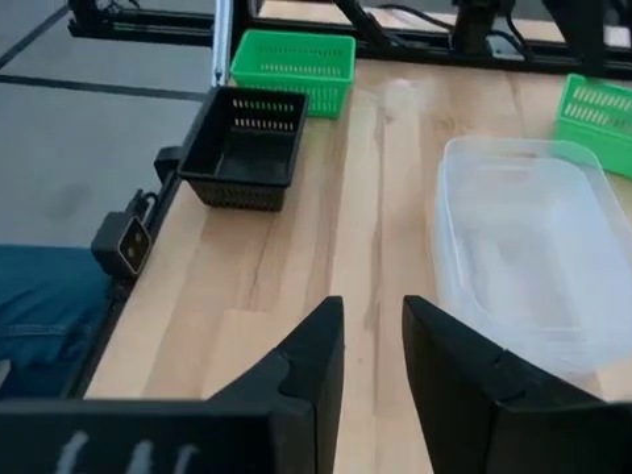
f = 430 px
Question: what is distance of the spot at (88, 212) to the camera
A) 91.3cm B) 155.8cm C) 265.8cm D) 53.5cm
Answer: B

Question: I need the actual distance from the spot at (270, 203) to the spot at (157, 161), not the on-screen one.
A) 56.5cm B) 16.2cm C) 30.2cm D) 8.6cm
Answer: B

Question: Estimate the distance from the camera to the spot at (157, 161).
A) 23.9cm B) 50.3cm C) 34.7cm D) 72.9cm
Answer: B

Question: How far back from the lens is the spot at (270, 203)?
A) 85.6cm B) 43.9cm
Answer: B

Question: Pick the nearer of the spot at (21, 42) and the spot at (562, 296).
A) the spot at (562, 296) B) the spot at (21, 42)
Answer: A

Question: I want to know how far the spot at (436, 273) is from the camera.
A) 24.5cm B) 41.0cm C) 68.6cm
Answer: B

Question: Estimate the distance from the camera to the spot at (573, 225).
A) 41.4cm B) 70.0cm C) 24.4cm D) 118.4cm
Answer: A

